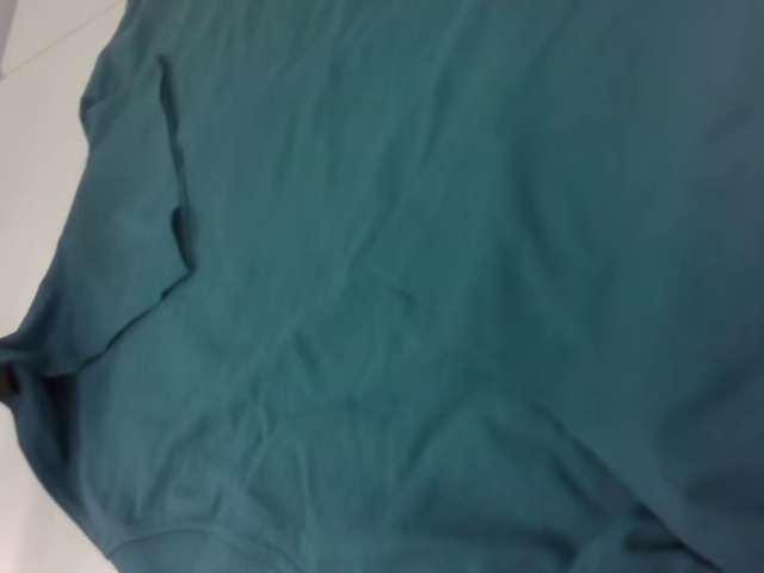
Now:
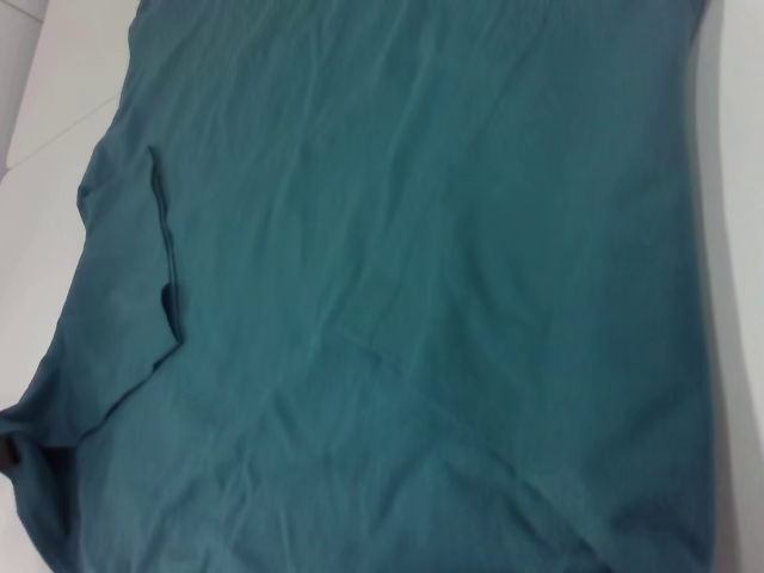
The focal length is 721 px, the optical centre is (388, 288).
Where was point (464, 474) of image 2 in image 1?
[506, 428]
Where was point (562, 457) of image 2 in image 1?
[622, 417]
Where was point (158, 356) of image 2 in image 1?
[166, 283]
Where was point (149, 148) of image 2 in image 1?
[159, 58]
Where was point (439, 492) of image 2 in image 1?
[477, 445]
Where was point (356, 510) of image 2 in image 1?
[382, 457]
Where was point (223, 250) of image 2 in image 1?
[239, 173]
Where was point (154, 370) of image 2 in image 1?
[162, 298]
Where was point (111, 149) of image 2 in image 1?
[117, 58]
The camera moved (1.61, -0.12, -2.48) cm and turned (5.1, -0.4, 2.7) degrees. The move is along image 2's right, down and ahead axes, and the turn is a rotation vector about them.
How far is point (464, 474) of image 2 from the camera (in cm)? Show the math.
In image 1: (506, 428)
Lens distortion: small
Without the rotation = (506, 428) rotated by (-5.1, 0.4, -2.7) degrees = (522, 490)
Shift in x = 522 - 464 = 58 px
Pixels from centre = 522 - 388 = 134 px
Depth = (focal length × move right - pixels from centre × move ahead) / shift = (721 × 1.61 - 134 × (-2.48)) / 58 = (1160.81 - (-332.32)) / 58 = 1493.13 / 58 = 25.7 cm
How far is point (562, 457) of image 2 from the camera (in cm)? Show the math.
In image 1: (622, 417)
Lens distortion: small
Without the rotation = (622, 417) rotated by (-5.1, 0.4, -2.7) degrees = (640, 473)
Shift in x = 640 - 562 = 78 px
Pixels from centre = 640 - 388 = 252 px
Depth = (focal length × move right - pixels from centre × move ahead) / shift = (721 × 1.61 - 252 × (-2.48)) / 78 = (1160.81 - (-624.96)) / 78 = 1785.77 / 78 = 22.9 cm
